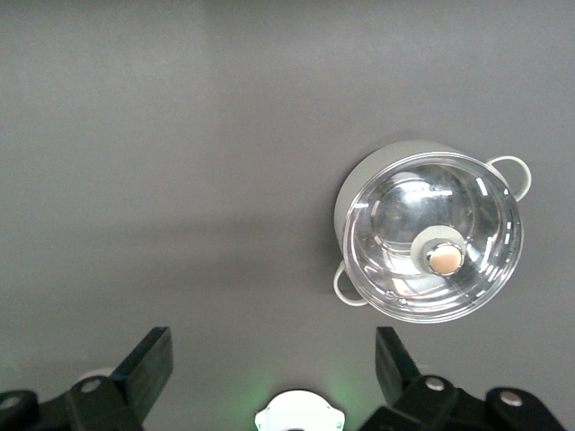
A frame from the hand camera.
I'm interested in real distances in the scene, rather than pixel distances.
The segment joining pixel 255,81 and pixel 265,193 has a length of 183 mm.
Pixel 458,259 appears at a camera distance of 418 mm.
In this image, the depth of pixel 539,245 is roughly 608 mm.
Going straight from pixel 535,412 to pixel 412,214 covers 491 mm.
